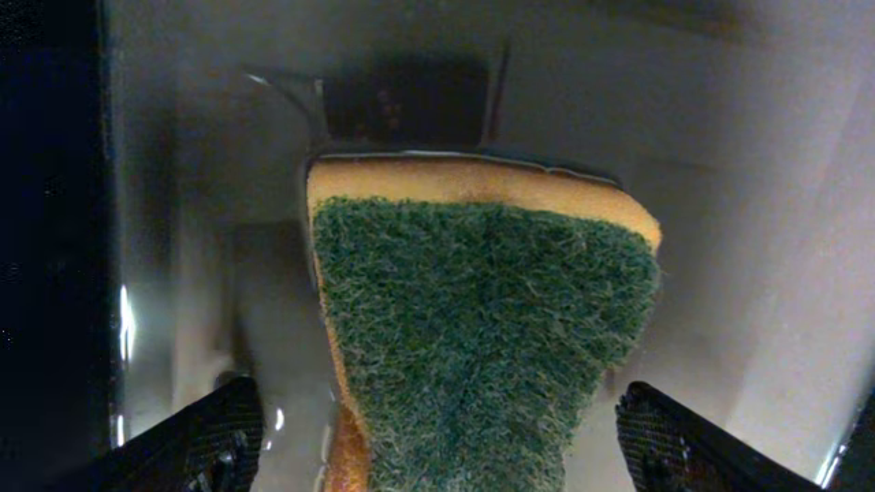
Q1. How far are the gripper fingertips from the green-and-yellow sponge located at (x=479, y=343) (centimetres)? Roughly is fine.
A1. 2 centimetres.

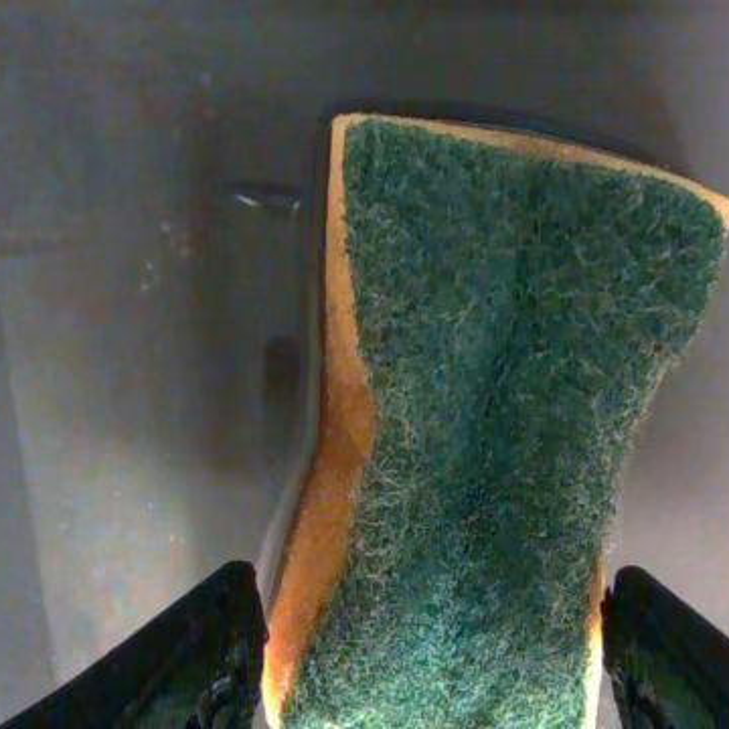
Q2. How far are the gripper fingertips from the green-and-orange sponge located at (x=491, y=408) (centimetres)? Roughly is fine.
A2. 3 centimetres.

